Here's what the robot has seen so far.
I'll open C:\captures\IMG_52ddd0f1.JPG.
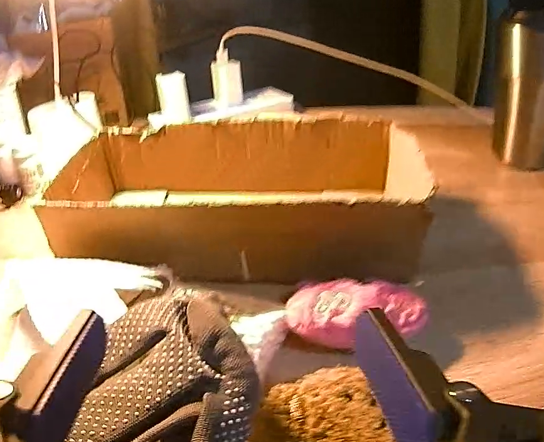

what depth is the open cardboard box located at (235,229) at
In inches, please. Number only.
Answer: 8.5
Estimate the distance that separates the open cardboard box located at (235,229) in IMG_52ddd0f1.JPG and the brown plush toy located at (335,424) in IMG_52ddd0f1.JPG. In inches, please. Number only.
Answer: 4.7
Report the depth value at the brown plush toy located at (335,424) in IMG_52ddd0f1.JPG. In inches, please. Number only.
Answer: 5.3
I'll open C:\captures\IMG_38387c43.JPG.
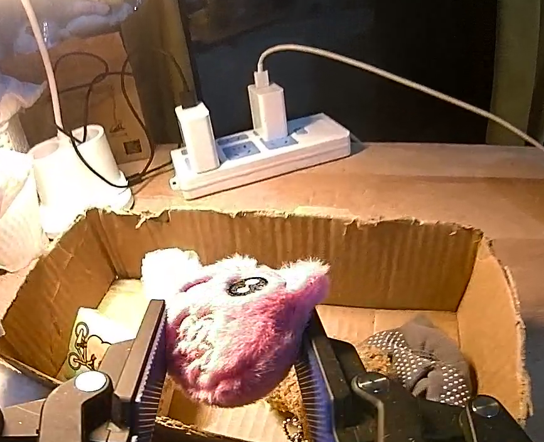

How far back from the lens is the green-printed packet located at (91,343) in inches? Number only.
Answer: 7.4
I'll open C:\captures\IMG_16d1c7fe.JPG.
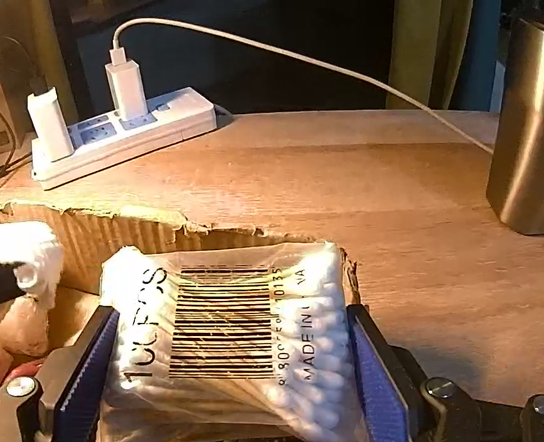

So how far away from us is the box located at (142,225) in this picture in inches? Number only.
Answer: 7.1
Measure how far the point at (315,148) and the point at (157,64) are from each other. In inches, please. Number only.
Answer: 16.8
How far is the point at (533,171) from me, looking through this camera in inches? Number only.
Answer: 8.9
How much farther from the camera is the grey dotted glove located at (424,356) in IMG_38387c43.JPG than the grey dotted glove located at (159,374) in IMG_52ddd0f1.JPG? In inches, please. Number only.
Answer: 2.3
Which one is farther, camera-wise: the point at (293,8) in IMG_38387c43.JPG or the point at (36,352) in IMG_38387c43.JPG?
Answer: point at (293,8) in IMG_38387c43.JPG
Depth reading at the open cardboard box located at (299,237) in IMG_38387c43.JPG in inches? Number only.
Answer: 8.7
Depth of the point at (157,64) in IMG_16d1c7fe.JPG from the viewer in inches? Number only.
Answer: 24.8
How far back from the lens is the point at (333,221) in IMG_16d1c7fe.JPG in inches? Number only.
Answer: 11.0
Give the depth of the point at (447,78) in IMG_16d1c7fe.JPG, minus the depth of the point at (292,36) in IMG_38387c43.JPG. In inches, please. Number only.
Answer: 6.3
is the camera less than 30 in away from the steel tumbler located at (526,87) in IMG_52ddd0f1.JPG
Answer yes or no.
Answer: yes
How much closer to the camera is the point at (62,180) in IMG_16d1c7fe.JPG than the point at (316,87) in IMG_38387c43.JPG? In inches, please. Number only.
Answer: 14.7
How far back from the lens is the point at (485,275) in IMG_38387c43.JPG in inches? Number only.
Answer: 7.4
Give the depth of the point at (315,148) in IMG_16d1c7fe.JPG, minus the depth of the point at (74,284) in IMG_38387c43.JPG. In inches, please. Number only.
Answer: 4.6
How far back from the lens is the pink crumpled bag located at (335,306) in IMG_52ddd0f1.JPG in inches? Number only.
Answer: 7.4
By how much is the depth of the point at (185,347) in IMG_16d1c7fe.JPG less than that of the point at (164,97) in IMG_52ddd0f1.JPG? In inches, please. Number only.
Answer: 13.0
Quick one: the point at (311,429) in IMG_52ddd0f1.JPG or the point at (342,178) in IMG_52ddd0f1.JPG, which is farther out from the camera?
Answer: point at (342,178) in IMG_52ddd0f1.JPG
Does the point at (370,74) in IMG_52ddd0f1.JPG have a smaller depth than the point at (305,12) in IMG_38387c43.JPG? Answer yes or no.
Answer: no
